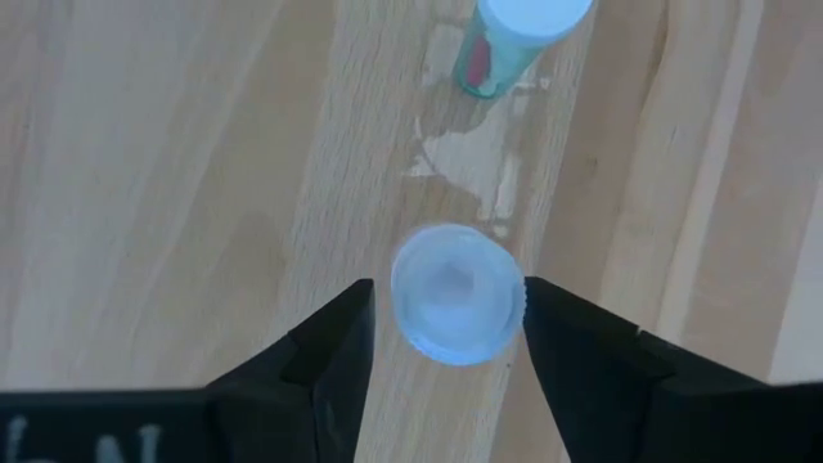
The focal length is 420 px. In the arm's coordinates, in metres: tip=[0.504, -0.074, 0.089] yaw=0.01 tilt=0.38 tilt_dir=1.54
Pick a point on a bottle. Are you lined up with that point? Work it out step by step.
Bottle: pixel (458, 282)
Spot straight below the gripper: (451, 298)
Gap right in the image: about 0.000 m
Gap up in the image: about 0.005 m
Image right, in the arm's axes = (cos(yaw), sin(yaw)) = (cos(0.01), sin(0.01)) = (1.000, 0.010)
Image up, in the arm's axes = (-sin(yaw), cos(yaw)) = (-0.010, 1.000)
Move = gap right * image right + gap up * image up = 0.000 * (1.000, 0.010) + 0.005 * (-0.010, 1.000) = (0.000, 0.005) m
Target = tip + move = (0.504, -0.074) + (0.000, 0.005) = (0.504, -0.069) m
Length of the move = sqrt(0.000^2 + 0.005^2) = 0.005 m
Lined up (within 0.02 m)? 0.005 < 0.02, so yes
